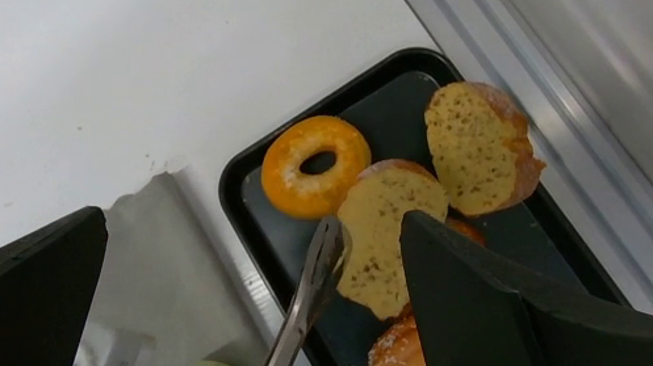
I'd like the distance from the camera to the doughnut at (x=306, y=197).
17.5 inches
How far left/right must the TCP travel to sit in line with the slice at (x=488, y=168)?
right: 7.1 inches
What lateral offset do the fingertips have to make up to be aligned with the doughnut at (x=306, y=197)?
right: 1.4 inches
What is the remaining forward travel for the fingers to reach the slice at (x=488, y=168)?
7.0 inches
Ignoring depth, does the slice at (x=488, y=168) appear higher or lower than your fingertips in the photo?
higher
